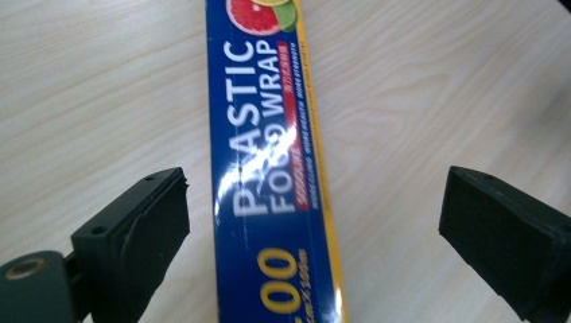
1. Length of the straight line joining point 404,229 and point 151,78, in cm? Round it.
I'd say 19 centimetres.
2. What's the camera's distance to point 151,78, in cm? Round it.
Roughly 18 centimetres from the viewpoint.
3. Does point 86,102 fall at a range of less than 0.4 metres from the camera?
yes
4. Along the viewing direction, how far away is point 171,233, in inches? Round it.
Its depth is about 3 inches.
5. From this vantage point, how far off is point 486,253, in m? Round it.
Its depth is about 0.08 metres.
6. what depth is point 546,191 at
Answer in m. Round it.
Roughly 0.23 metres.
